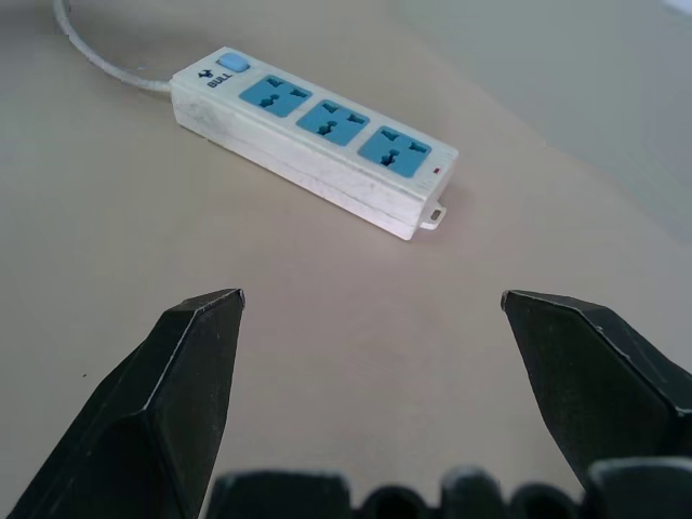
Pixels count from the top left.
Camera-to-spot at pixel (656, 221) range (centimetres)? No need to be exact. Around 31 cm.
Please compute the straight-line distance between the spot at pixel (333, 182) and the spot at pixel (569, 165). Give it in centimetres. No need to be exact. Around 21 cm.
Report the depth value at the spot at pixel (415, 301). Give it in centimetres. No need to be exact. Around 24 cm.
What distance separates the spot at pixel (395, 442) from the camera (centimetres)? No need to be exact. Around 19 cm.
Can you tell how far the spot at pixel (357, 361) is from the camera (centimetres)? No need to be exact. Around 21 cm.
Which one is less deep in the scene, the spot at pixel (569, 165) or the spot at pixel (202, 110)? The spot at pixel (202, 110).
How far back from the lens is the spot at pixel (333, 182) (centimetres)? No need to be exact. Around 25 cm.
